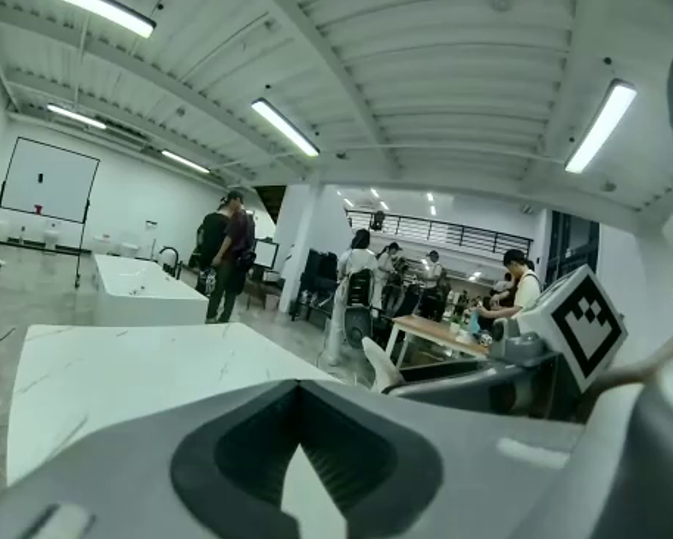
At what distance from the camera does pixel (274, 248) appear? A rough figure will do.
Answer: 12 feet
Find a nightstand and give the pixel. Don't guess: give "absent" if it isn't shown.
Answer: absent
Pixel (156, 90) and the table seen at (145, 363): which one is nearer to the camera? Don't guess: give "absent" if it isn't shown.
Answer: the table seen at (145, 363)
